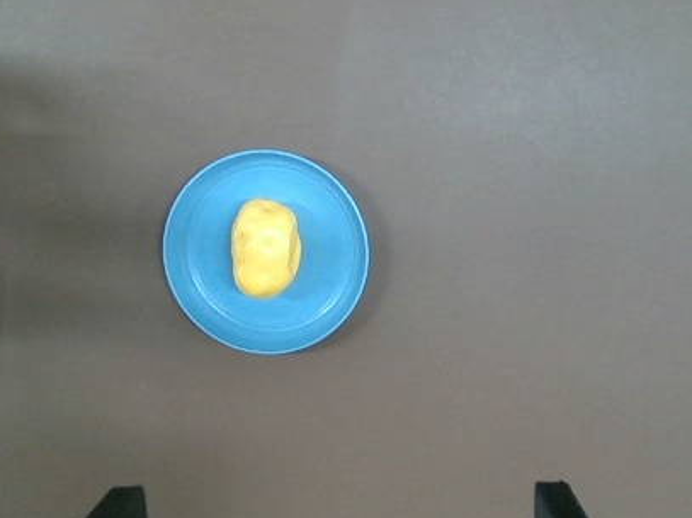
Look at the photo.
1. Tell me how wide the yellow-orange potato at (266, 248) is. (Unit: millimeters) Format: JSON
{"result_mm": 63}
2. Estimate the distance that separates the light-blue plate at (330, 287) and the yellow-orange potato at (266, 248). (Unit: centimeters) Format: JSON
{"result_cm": 8.4}
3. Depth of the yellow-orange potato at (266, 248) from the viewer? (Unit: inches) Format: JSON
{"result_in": 23.3}
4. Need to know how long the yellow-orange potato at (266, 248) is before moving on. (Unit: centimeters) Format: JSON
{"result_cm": 9.1}
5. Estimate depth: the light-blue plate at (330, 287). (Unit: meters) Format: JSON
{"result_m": 0.646}
